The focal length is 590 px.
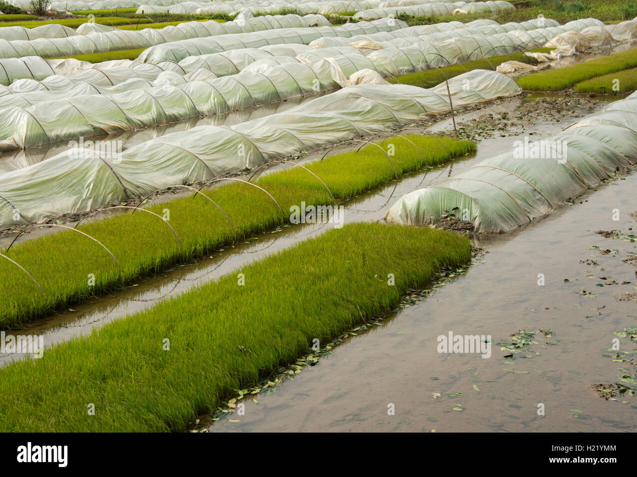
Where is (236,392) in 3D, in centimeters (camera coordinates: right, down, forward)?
(-84, 158, 603)

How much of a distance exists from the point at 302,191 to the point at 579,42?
25.8m

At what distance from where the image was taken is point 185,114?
19.4m

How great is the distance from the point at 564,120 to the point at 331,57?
10.7 metres

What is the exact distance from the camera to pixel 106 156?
1263 cm

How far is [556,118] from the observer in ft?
59.1

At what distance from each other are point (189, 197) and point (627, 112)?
11060 mm

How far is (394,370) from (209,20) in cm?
3231

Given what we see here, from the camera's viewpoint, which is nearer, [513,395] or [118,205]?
[513,395]

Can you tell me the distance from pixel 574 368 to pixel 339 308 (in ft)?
9.15

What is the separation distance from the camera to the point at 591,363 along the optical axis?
6356mm

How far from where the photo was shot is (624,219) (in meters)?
10.5

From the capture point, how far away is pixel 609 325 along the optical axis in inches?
280

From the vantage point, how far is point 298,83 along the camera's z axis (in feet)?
74.5

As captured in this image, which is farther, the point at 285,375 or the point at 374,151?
the point at 374,151

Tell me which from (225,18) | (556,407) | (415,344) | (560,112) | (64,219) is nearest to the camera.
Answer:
(556,407)

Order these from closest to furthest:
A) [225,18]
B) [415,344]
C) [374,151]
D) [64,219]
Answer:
1. [415,344]
2. [64,219]
3. [374,151]
4. [225,18]

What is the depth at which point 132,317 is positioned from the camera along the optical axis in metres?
7.39

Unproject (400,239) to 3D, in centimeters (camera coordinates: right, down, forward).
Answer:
(130, 1, 939)

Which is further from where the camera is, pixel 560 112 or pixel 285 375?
pixel 560 112

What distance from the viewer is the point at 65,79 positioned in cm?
2005

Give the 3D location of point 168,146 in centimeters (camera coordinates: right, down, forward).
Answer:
(-343, -209, 1344)

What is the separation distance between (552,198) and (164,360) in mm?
7971
